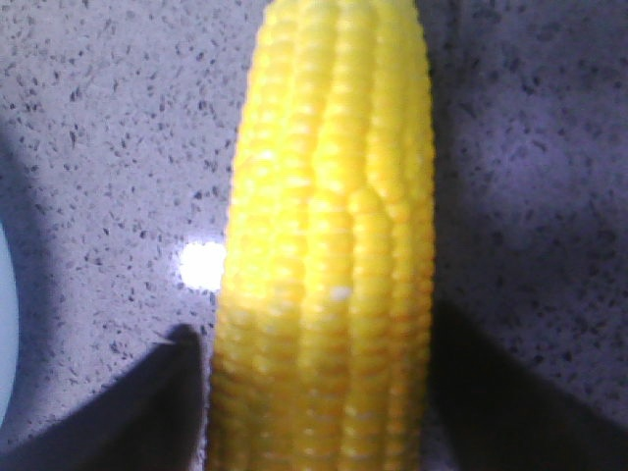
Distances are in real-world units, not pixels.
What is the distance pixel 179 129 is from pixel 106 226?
0.039m

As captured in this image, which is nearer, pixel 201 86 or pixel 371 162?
pixel 371 162

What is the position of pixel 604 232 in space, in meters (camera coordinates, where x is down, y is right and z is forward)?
(0.002, 0.071, 0.118)

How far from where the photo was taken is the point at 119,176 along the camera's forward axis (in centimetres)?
14.9

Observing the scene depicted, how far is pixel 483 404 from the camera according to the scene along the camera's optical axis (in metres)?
0.094

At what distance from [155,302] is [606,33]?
0.462ft

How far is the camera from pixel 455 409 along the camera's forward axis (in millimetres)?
109

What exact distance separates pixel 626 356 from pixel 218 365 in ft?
0.322

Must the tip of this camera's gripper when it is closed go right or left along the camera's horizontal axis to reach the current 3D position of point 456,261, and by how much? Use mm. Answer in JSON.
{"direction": "right", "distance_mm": 35}

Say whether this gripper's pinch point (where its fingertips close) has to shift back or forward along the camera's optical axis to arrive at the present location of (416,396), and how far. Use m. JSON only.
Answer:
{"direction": "back", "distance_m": 0.020}

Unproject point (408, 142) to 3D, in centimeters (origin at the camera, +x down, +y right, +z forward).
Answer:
(-1.6, 1.9, 9.3)

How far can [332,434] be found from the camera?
0.292ft

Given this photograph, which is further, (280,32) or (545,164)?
(545,164)

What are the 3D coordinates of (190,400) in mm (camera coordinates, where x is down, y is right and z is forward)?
(40, -27, 111)

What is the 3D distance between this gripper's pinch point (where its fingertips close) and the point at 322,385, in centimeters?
2.8

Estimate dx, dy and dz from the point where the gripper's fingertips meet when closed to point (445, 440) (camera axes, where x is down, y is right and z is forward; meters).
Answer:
(0.026, 0.033, 0.015)

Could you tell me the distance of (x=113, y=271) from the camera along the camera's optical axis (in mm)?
153

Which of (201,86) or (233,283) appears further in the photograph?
(201,86)

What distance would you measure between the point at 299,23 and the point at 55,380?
0.460ft

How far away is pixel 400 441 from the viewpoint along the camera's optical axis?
0.308ft

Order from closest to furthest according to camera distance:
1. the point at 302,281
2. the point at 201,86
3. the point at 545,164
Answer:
the point at 302,281, the point at 545,164, the point at 201,86

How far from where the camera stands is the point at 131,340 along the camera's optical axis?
0.153m

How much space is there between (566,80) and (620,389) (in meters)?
0.077

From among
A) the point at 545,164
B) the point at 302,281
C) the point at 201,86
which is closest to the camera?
the point at 302,281

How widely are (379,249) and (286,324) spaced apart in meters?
0.022

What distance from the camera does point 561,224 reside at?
12.0cm

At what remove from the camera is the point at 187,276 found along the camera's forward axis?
146 millimetres
